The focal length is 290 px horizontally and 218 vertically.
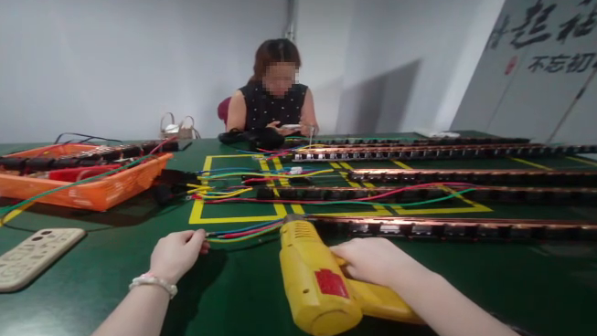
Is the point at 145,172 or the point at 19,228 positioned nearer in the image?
the point at 19,228

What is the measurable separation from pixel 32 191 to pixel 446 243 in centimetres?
83.1

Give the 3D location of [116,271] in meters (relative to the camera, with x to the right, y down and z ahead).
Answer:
(-0.268, 0.201, 0.376)

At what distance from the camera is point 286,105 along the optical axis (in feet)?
4.684

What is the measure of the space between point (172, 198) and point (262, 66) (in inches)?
35.84

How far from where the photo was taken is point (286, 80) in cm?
128.4

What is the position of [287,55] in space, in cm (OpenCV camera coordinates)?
(-5.2, -55.4, 120.7)

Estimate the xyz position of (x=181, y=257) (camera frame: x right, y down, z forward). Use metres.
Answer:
(-0.155, 0.158, 0.356)

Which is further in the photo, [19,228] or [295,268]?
[19,228]

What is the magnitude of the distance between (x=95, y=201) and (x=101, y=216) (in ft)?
0.140

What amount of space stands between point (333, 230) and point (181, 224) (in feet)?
0.931

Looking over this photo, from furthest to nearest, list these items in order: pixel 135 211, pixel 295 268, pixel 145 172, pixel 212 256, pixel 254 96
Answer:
pixel 254 96 → pixel 145 172 → pixel 135 211 → pixel 212 256 → pixel 295 268

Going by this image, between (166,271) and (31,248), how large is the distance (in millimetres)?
269

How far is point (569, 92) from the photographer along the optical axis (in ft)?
4.299

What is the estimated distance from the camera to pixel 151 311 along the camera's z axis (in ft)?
0.859

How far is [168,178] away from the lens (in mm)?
678

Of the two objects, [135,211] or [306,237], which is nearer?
[306,237]

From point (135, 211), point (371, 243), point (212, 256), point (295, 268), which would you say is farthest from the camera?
point (135, 211)

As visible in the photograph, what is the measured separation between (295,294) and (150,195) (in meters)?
0.485

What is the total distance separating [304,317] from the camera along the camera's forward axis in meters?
0.273

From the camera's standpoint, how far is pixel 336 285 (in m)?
0.288

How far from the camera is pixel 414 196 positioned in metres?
0.680

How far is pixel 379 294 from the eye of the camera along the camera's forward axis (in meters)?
0.313
